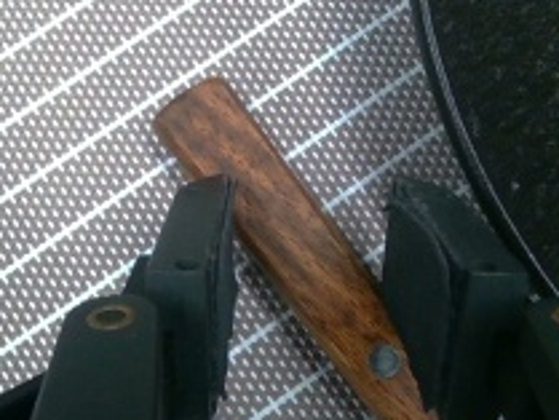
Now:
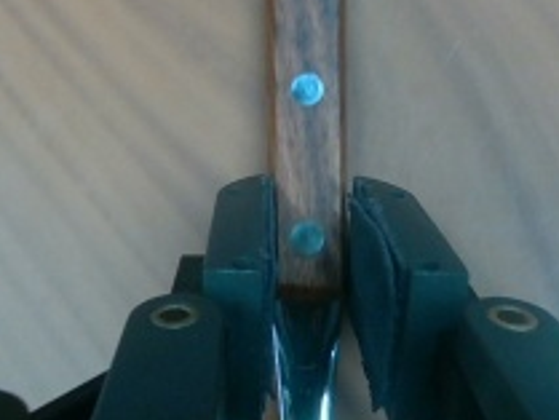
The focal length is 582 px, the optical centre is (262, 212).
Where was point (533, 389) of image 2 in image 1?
on the gripper
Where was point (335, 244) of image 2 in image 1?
moved
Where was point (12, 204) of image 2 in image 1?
out of view
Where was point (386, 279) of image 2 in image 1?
on the gripper
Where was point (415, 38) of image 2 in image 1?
out of view
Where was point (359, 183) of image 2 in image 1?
on the gripper
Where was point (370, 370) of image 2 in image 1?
on the gripper
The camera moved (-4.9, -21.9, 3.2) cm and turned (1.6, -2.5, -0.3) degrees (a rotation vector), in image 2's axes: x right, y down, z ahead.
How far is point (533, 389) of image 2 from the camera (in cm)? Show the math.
Match in image 1: it moves with the camera, so can't triangulate
Depth ~ 5.9 cm
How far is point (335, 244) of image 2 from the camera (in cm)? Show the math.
Match in image 1: it moved, so can't triangulate
Depth ~ 9.3 cm
